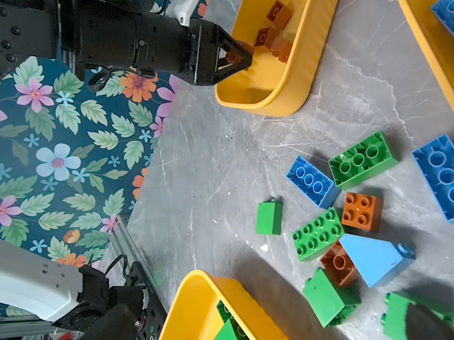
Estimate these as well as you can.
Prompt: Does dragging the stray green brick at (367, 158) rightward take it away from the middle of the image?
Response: yes

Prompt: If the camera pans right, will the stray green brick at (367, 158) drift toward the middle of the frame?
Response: yes

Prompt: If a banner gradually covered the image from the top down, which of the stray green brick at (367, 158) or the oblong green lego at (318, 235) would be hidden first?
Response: the stray green brick

